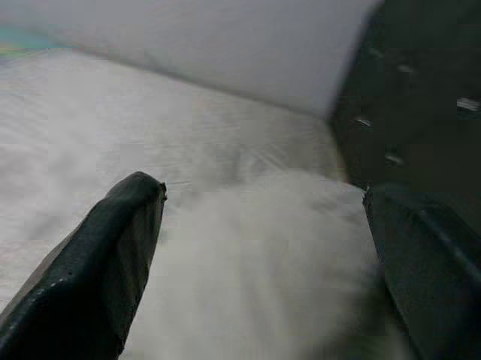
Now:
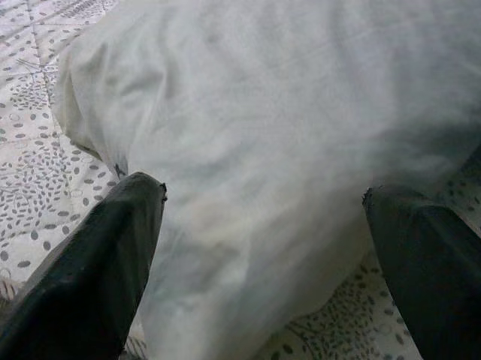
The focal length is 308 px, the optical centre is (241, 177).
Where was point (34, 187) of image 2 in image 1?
out of view
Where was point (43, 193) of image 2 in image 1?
out of view
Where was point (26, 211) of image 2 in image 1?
out of view
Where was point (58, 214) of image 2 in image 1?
out of view
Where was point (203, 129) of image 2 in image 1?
out of view
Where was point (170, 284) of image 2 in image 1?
out of view
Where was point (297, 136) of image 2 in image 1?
out of view
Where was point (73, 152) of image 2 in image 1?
out of view
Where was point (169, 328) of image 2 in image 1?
out of view
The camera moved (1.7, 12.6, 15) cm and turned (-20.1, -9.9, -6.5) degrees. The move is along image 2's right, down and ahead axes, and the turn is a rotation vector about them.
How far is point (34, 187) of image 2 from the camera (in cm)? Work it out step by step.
Same point in image 1: out of view, so can't triangulate
Depth ≈ 28.2 cm
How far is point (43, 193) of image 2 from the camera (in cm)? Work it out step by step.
Same point in image 1: out of view, so can't triangulate
Depth ≈ 28.1 cm
